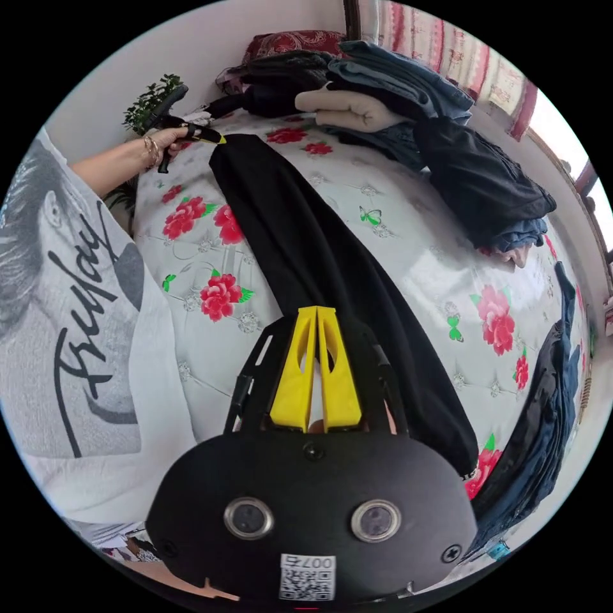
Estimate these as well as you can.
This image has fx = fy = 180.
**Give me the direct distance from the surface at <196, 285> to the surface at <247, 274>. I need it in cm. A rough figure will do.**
~12 centimeters

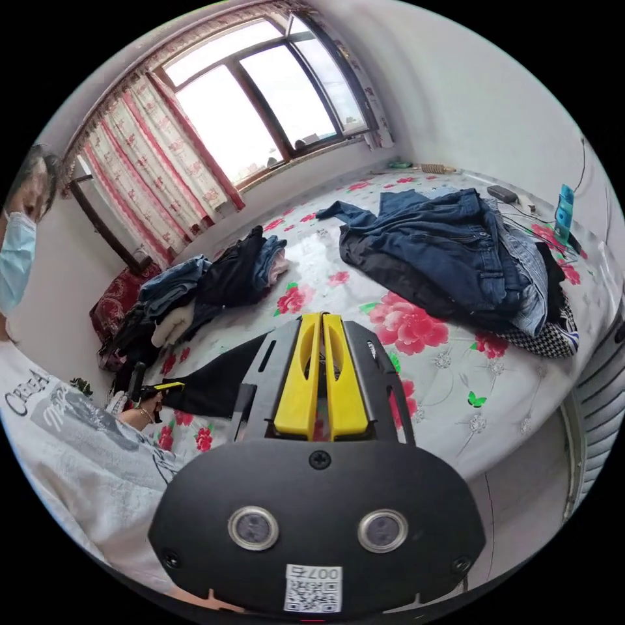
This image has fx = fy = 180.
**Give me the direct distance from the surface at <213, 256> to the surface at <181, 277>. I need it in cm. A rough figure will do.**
~116 centimeters

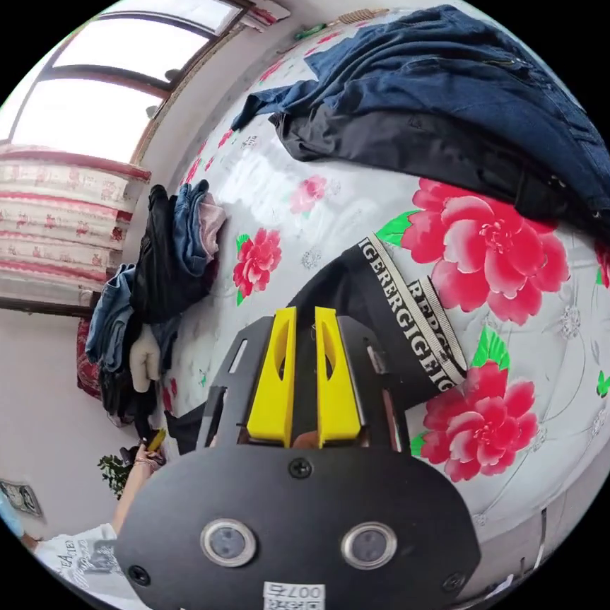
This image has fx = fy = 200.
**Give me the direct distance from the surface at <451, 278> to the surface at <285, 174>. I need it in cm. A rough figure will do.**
~41 centimeters

